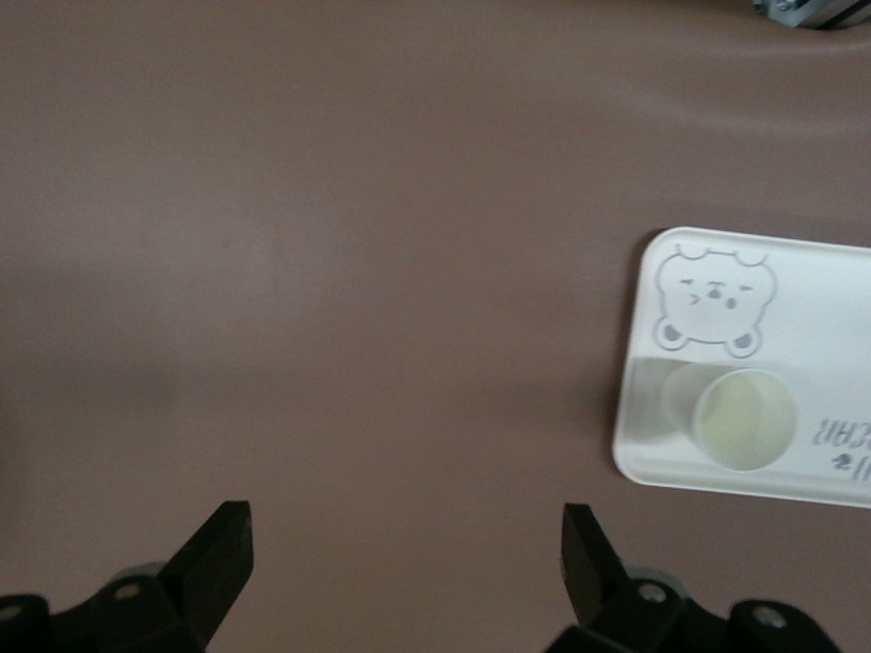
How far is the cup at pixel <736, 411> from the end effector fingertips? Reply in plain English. Distance from the fingertips to the cup at pixel <736, 411>: 30.5 centimetres.
